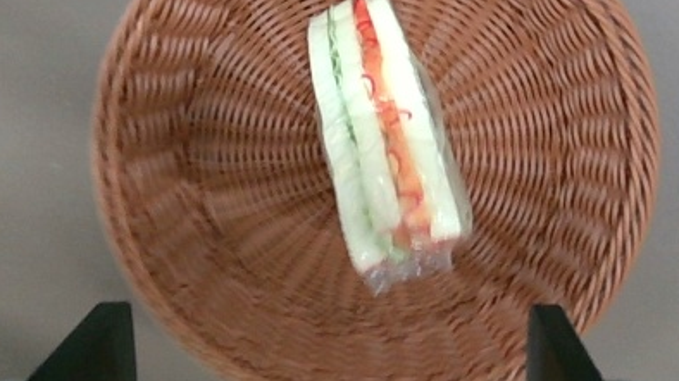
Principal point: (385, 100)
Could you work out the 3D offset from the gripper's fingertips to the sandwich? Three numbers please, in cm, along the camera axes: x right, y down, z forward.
(1.2, -3.6, 13.1)

